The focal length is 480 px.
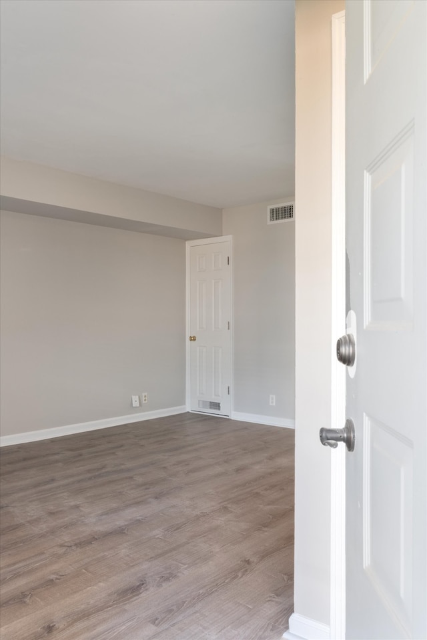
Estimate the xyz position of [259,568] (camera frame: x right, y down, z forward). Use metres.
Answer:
(0.22, 1.22, 2.33)

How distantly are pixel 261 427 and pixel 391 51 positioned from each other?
512cm

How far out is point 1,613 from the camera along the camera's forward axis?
77.4 inches

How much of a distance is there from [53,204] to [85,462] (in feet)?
7.67

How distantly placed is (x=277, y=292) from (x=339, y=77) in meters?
3.91

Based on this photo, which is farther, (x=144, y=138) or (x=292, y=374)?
(x=292, y=374)

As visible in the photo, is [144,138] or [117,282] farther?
[117,282]

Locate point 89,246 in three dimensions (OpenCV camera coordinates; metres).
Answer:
(-1.40, -0.83, 5.34)

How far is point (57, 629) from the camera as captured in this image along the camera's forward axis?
1.85m

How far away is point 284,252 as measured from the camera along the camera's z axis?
5.49 m

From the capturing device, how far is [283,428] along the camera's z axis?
5.43m

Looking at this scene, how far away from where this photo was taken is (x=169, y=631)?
6.08 ft

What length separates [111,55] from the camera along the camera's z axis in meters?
2.49

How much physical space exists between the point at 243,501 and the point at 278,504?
23 cm

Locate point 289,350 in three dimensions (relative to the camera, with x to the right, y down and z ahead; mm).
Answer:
(864, 347, 5430)

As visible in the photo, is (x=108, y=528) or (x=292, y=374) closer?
(x=108, y=528)

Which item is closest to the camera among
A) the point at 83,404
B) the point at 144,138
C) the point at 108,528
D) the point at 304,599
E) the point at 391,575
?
the point at 391,575

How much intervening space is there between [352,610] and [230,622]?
4.27 feet

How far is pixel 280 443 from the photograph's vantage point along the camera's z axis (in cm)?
473

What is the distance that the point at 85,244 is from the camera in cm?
530

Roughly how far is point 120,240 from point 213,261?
125 centimetres

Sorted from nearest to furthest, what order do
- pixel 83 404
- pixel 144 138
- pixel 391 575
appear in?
1. pixel 391 575
2. pixel 144 138
3. pixel 83 404

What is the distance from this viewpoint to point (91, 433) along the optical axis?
5.22 metres
